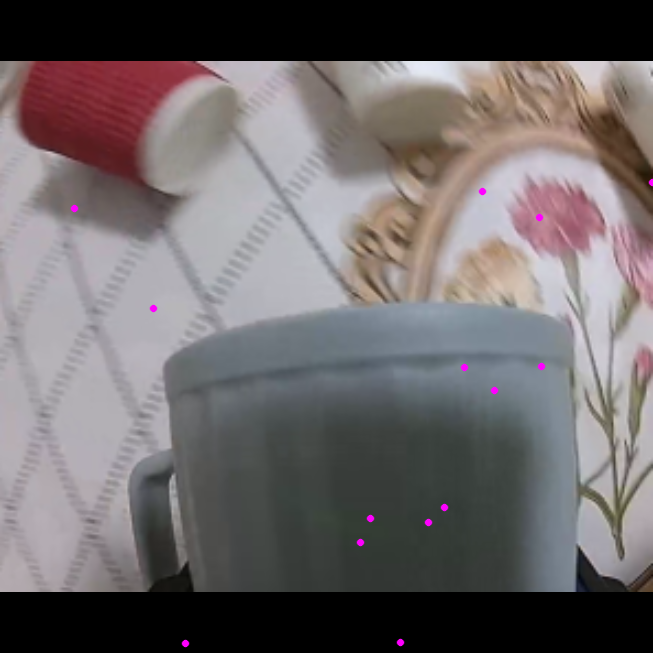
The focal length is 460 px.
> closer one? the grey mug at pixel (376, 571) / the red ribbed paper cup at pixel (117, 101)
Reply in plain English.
Comparing how far the grey mug at pixel (376, 571) and the red ribbed paper cup at pixel (117, 101) are from the camera, the nearer is the grey mug.
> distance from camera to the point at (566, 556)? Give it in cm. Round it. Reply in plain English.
The point at (566, 556) is at a depth of 7 cm.
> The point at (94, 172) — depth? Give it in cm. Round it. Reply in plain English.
The point at (94, 172) has a depth from the camera of 24 cm.
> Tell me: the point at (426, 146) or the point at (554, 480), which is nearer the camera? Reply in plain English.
Depth-wise, of the point at (426, 146) and the point at (554, 480), the nearer is the point at (554, 480).
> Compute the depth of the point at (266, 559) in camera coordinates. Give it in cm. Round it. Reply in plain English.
From the lens, the point at (266, 559) is about 6 cm away.
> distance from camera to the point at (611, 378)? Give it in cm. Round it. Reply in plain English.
The point at (611, 378) appears at a camera distance of 17 cm.
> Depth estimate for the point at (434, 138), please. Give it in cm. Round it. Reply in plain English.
From where the picture was taken, the point at (434, 138) is about 21 cm away.
